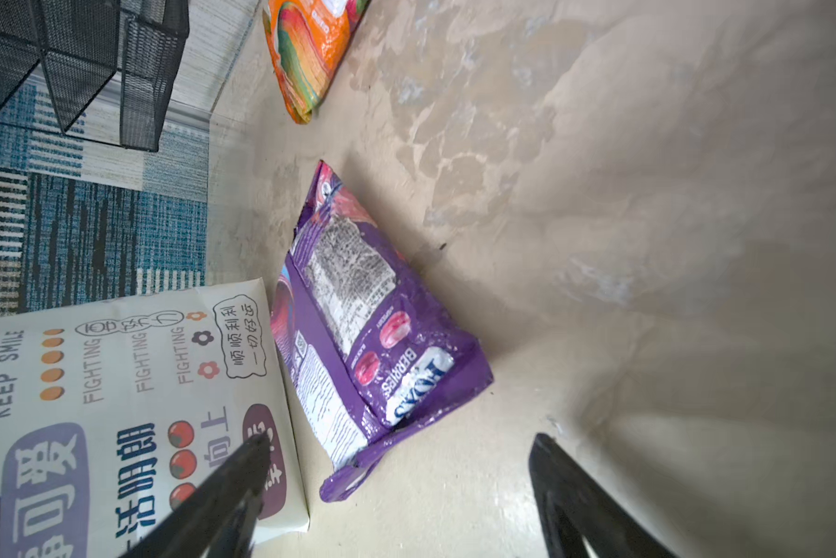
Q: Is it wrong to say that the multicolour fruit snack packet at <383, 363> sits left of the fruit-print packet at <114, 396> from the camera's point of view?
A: Yes
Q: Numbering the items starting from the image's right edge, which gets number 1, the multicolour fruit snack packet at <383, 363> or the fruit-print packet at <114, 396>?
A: The multicolour fruit snack packet
